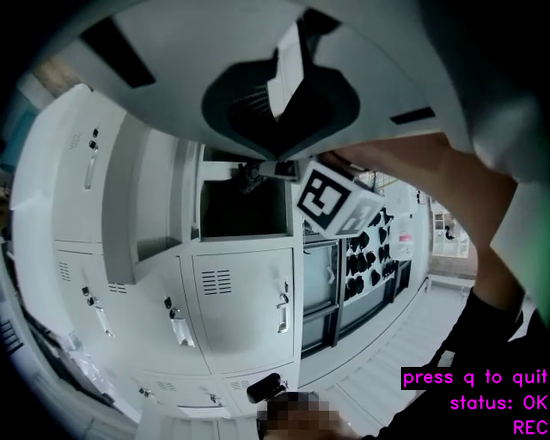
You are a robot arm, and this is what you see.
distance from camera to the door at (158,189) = 11.5 cm
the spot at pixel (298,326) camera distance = 35.0 cm
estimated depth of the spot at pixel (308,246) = 118.4 cm
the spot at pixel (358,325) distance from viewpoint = 152.6 cm
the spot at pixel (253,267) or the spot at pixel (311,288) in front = the spot at pixel (253,267)
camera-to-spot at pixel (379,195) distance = 11.9 cm
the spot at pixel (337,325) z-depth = 125.7 cm
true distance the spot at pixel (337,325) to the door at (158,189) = 196.0 cm
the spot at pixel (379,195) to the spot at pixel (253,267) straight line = 29.8 cm
